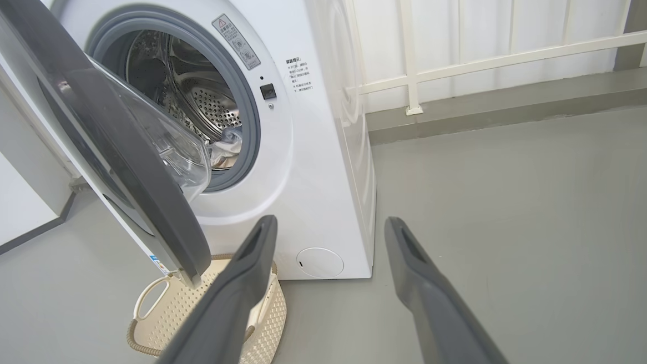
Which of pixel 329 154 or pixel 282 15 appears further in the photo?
pixel 329 154

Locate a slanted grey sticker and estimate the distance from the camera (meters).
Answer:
(236, 40), 0.381 meters

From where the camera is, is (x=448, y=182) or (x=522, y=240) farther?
(x=448, y=182)

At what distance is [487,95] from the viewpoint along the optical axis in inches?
44.56

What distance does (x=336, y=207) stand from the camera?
19.55 inches

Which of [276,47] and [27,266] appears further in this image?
[27,266]

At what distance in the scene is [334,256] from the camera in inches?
22.36

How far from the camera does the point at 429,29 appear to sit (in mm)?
1002

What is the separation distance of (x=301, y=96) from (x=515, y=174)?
0.73 metres

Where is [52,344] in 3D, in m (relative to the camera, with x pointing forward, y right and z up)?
(0.687, -0.726, -0.437)

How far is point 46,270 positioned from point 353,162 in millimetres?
1316

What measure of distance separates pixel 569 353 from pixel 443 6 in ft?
3.47

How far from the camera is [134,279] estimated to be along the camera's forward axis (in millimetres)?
833

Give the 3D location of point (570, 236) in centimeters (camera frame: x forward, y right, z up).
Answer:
(56.7, 52.8, -11.7)

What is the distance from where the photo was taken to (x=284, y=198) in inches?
19.88

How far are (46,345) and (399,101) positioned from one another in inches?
54.98

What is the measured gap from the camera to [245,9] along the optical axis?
0.34 meters

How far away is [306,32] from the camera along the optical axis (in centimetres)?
34.7
